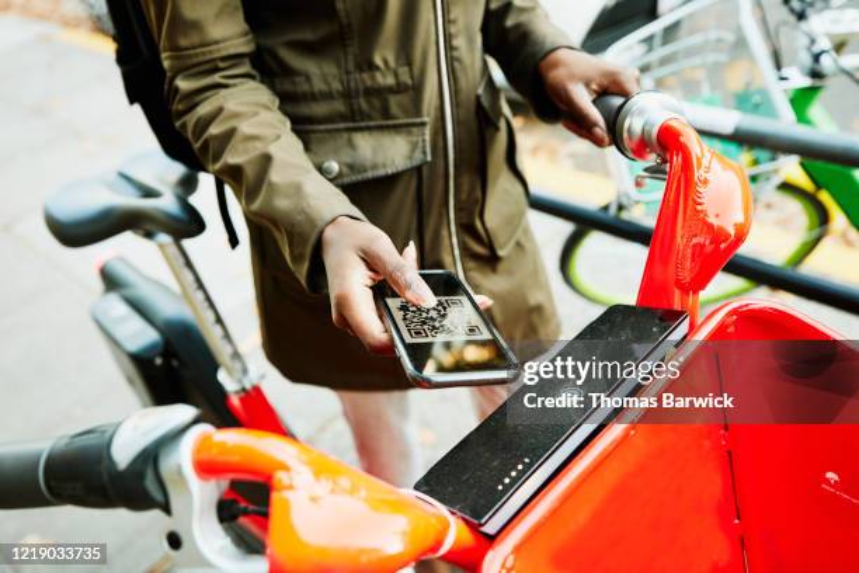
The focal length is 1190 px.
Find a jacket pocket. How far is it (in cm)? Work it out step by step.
Location: (500, 172)
Opposite edges: (487, 70), (507, 253)
Size in the image = √((507 - 487)² + (253 - 70)²) = 184 px
Physical size ≈ 22.3 cm
Distance = focal length × physical size / size in the image = 1190 × 22.3 / 184 = 144.2 cm
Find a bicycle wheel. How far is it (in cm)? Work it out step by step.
Location: (628, 259)
Opposite edges: (563, 275), (827, 222)
Size in the image = √((827 - 563)² + (275 - 222)²) = 269 px
Physical size ≈ 58.7 cm
Distance = focal length × physical size / size in the image = 1190 × 58.7 / 269 = 259.7 cm
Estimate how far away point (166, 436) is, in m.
1.224
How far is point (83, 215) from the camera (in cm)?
149.0
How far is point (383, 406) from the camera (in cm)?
159.2
